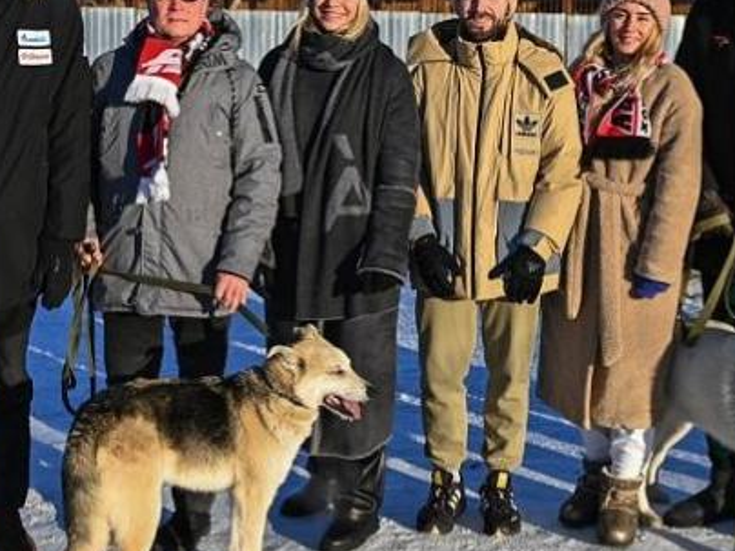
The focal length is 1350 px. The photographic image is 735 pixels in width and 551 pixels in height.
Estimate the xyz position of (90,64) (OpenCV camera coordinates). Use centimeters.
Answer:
(-89, -69, 444)

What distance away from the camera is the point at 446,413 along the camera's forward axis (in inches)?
187

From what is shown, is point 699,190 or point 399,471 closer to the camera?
point 699,190

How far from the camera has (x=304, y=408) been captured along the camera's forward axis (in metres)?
4.17

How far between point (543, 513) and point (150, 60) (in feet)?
6.99

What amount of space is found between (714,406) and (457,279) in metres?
0.95

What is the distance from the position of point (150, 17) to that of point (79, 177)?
22.4 inches

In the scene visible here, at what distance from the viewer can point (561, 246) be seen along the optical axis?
447 centimetres

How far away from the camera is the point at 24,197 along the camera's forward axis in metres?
4.27

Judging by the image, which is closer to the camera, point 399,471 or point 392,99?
point 392,99

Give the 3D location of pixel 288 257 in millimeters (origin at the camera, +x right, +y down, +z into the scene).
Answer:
(-261, -63, 4562)

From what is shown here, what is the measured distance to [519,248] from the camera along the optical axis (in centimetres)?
445

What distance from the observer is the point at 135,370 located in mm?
4538

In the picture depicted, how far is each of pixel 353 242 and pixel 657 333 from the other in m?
1.08

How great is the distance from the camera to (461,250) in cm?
455

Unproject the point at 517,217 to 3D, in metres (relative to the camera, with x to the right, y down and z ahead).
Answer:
(0.51, -0.20, 4.52)

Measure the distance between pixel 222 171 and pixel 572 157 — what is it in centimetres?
115

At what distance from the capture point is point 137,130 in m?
4.33

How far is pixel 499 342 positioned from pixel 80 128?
1561 millimetres

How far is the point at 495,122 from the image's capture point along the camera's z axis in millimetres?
4445

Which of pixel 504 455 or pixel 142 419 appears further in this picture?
pixel 504 455
